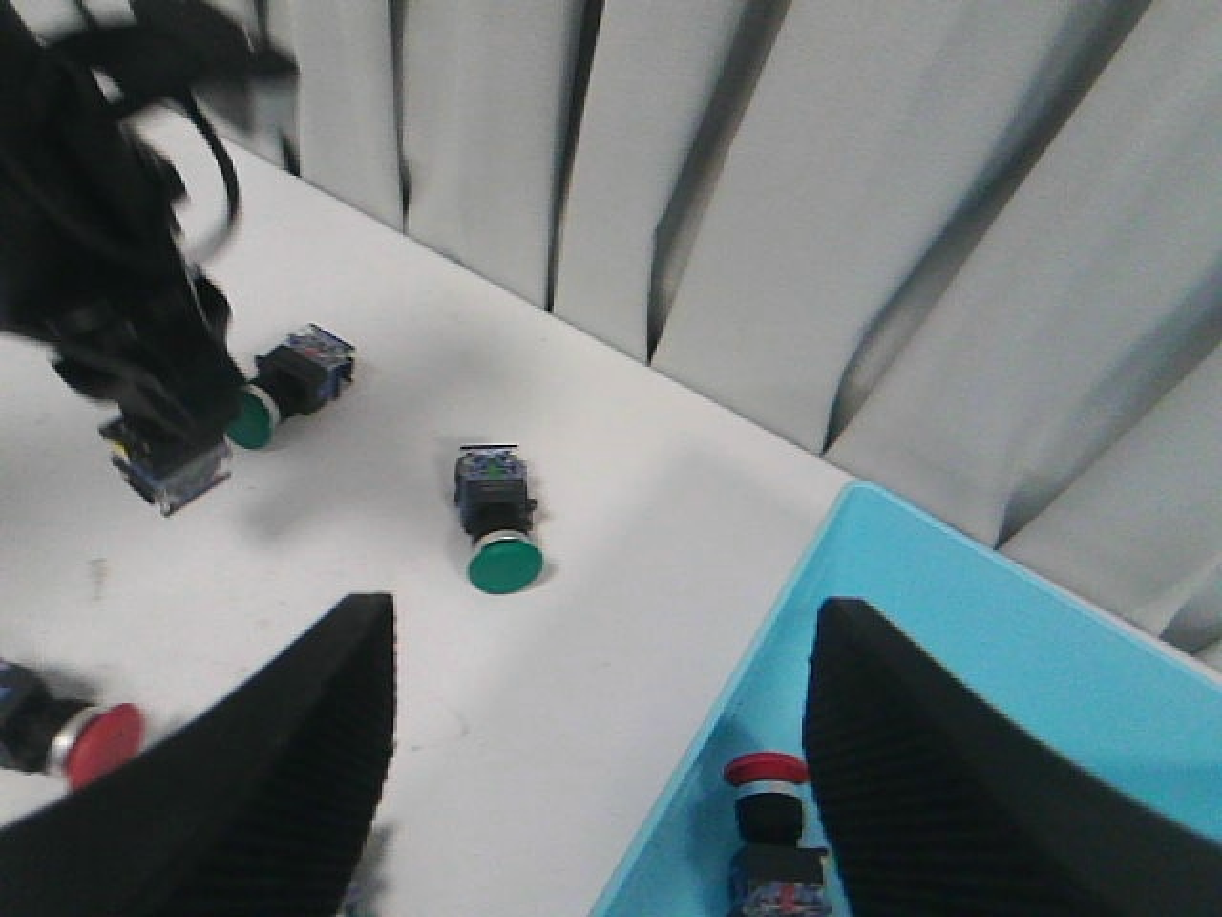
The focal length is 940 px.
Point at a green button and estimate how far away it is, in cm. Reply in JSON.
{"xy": [506, 564], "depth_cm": 46.9}
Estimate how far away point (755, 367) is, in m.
0.568
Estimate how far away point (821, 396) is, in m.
0.555
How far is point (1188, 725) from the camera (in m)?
0.419
